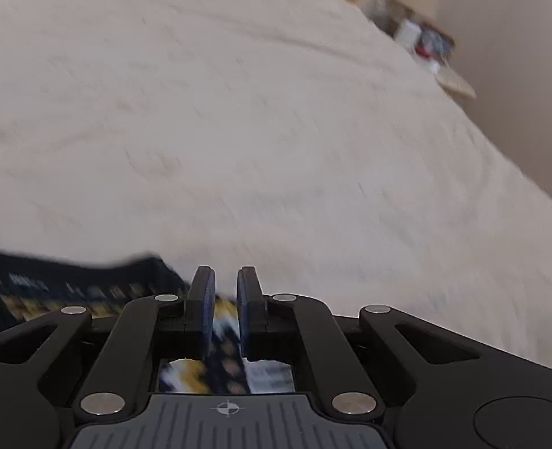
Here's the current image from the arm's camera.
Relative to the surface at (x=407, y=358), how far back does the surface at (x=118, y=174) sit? 26.1 cm
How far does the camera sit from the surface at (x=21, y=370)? 6.3 cm
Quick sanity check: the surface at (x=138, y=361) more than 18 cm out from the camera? no
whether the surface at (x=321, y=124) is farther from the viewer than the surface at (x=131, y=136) yes
